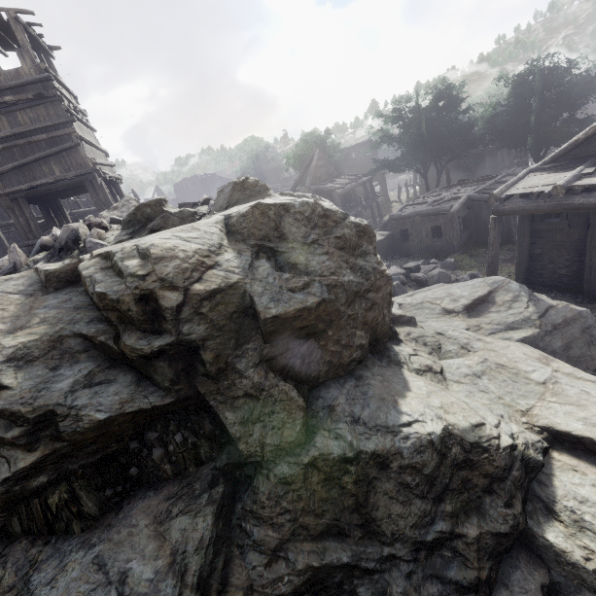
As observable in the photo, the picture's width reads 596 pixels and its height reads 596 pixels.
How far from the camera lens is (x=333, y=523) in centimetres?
443

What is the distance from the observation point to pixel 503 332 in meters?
9.42

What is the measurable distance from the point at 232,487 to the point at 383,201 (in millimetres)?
46843

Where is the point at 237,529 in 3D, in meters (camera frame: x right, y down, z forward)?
(-0.86, 3.29, 4.45)

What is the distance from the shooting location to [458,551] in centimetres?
435

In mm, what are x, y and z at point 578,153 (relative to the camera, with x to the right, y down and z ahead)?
(10245, -5301, 11293)

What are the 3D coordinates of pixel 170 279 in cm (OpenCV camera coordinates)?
(-169, -25, 415)

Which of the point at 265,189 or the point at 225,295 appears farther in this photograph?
the point at 265,189

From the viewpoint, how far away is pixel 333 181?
30.6 m

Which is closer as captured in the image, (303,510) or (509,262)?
(303,510)

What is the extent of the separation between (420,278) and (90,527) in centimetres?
1417

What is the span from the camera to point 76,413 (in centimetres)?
419

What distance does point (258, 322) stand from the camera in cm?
468

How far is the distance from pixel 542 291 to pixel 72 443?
1636cm

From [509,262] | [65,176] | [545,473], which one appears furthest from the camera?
[509,262]

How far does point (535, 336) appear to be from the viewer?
9.24 metres

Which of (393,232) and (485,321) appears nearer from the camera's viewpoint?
(485,321)

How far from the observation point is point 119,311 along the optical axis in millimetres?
4335

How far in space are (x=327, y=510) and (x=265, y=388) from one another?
1882mm

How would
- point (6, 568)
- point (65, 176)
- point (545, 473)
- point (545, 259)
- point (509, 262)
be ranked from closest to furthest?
1. point (6, 568)
2. point (545, 473)
3. point (65, 176)
4. point (545, 259)
5. point (509, 262)

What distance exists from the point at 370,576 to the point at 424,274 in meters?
12.6

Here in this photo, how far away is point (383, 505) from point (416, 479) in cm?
59

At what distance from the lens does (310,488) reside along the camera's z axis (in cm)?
430
